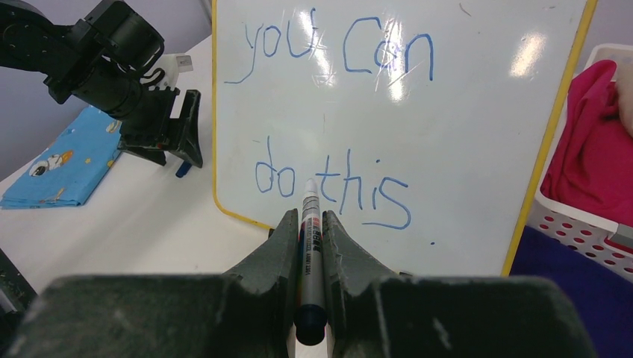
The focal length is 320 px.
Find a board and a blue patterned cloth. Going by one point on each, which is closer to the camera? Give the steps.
Board: at (392, 100), depth ≈ 29.0 cm
Blue patterned cloth: at (58, 183), depth ≈ 56.0 cm
Compare the depths: 29.0 < 56.0
Closer: board
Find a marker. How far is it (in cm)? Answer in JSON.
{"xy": [310, 315], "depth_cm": 8.9}
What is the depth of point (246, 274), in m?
0.08
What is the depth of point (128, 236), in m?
0.46
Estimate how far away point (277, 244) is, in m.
0.10
